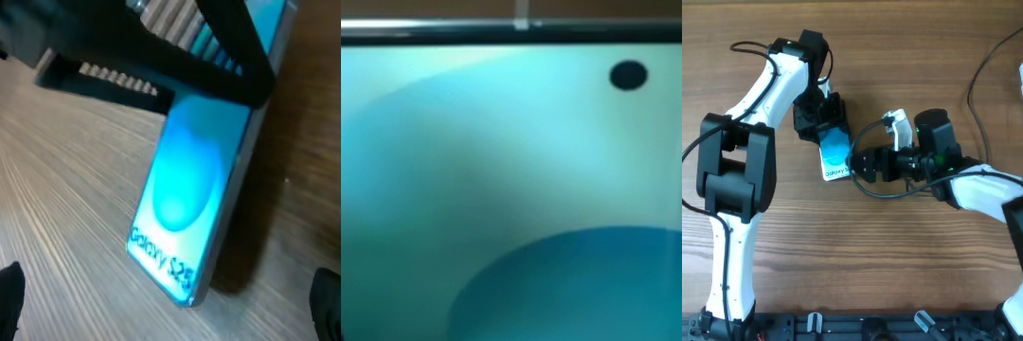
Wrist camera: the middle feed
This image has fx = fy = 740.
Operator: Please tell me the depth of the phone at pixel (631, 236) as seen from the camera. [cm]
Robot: 7.5 centimetres, roughly.
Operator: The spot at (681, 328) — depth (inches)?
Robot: About 3.4 inches from the camera.
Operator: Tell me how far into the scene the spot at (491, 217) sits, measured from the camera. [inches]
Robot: 2.9 inches or so.
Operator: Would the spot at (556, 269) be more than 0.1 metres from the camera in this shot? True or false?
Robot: False
